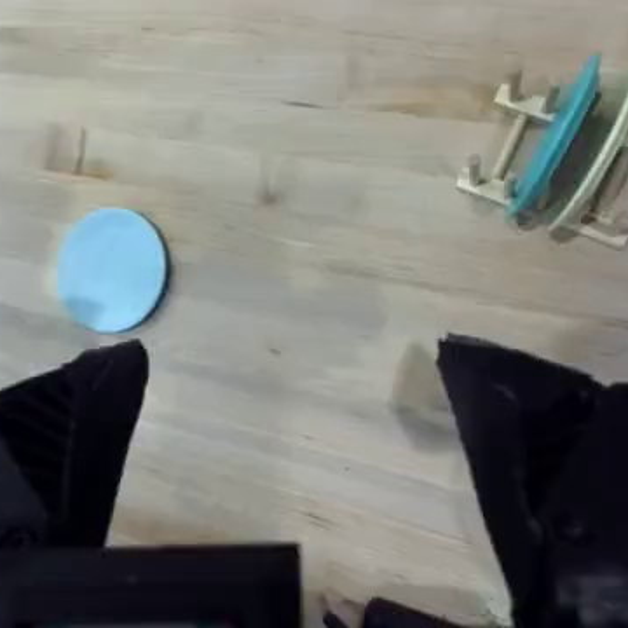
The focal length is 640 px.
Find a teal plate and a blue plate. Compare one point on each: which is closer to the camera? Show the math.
Teal plate: pixel (557, 122), depth: about 37.3 cm
Blue plate: pixel (112, 269), depth: about 58.6 cm
Comparison: 37.3 < 58.6
Closer: teal plate
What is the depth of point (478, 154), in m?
0.496
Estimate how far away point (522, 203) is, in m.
0.397
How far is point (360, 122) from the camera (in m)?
0.527
